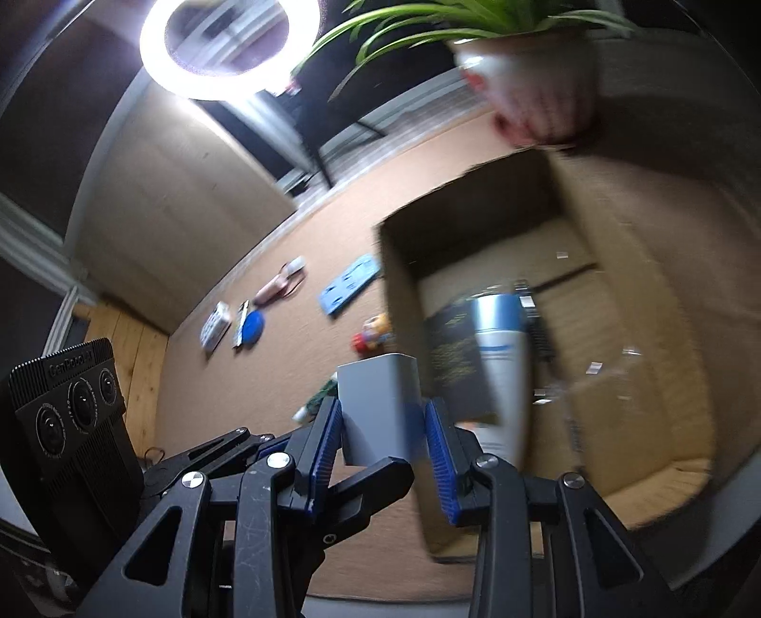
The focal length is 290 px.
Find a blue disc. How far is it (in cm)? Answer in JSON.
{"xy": [252, 329], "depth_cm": 39.8}
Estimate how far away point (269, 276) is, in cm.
45.1
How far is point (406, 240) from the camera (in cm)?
25.9
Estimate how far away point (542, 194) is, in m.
0.217
